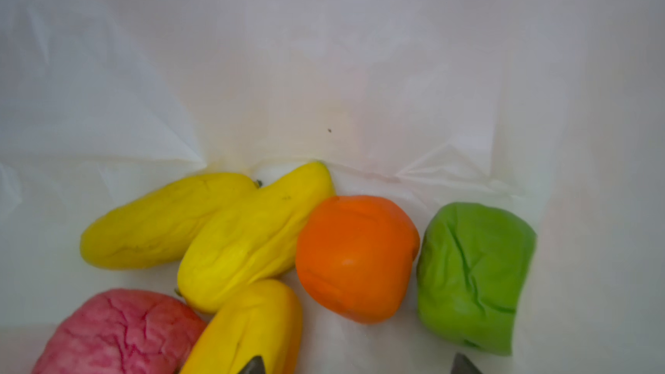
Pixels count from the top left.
1. How much farther forward along the tool axis is the green fruit at column 479, row 241 than the fingertips, in mm? Roughly is fine. Leave out the unit.
53
2. How far are you from the large yellow fruit at column 145, row 233? Measure from the fingertips. I need it in mm. Roughly is fine. Leave out the unit.
168
3. does the gripper need to shift right to line up with the green fruit at column 479, row 241
Yes
4. What about the orange fruit at column 358, row 238, within 80mm of the jaw tips?
Yes
